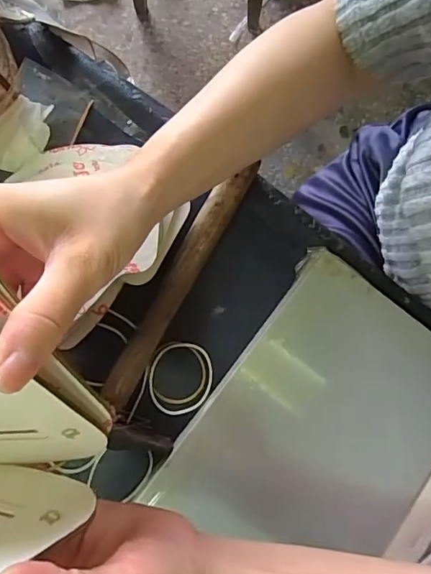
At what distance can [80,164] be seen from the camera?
0.315 m

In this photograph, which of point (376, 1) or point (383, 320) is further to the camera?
point (383, 320)

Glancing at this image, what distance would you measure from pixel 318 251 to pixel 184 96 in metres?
0.878

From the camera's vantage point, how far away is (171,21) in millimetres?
1089

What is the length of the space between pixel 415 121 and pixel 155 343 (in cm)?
35.9

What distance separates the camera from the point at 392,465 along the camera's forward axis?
35.0cm

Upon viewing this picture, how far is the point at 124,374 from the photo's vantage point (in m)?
0.334

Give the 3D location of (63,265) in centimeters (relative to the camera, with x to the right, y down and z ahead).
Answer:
(-6.3, -1.1, 18.3)

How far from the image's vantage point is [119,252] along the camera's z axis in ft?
0.644

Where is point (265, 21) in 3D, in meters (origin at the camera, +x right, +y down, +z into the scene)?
(0.135, -0.725, 1.096)

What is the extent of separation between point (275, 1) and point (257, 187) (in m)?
1.034

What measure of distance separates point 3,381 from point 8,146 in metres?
0.243

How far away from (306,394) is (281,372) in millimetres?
24

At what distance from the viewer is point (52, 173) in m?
0.315

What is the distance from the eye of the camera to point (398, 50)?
259mm

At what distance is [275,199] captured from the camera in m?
0.360

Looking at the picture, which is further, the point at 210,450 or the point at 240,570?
the point at 210,450

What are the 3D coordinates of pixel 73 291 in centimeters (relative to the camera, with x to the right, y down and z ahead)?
(-5.8, -0.1, 18.0)

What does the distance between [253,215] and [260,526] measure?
21.5 centimetres

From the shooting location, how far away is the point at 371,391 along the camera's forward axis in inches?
13.92
